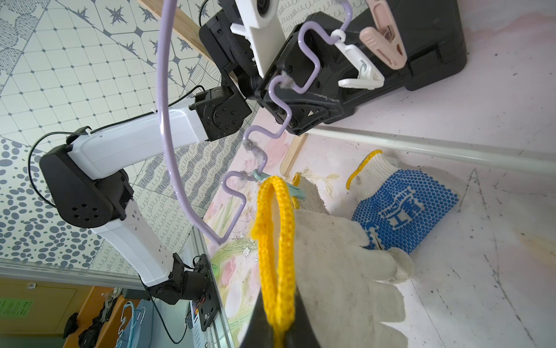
For my depth test, please say which of point <144, 191> and point <482, 286> is the farther object.
(A) point <144, 191>
(B) point <482, 286>
=> (A) point <144, 191>
Point <440, 290> is how far from the camera?
(A) 11.9 cm
(B) 7.0 cm
(C) 20.2 cm
(D) 34.3 cm
=> (C) 20.2 cm
What's the spatial distance between point <144, 191> and point <83, 48>?
(A) 121.6 cm
(B) 71.0 cm
(C) 41.4 cm
(D) 208.3 cm
=> (C) 41.4 cm
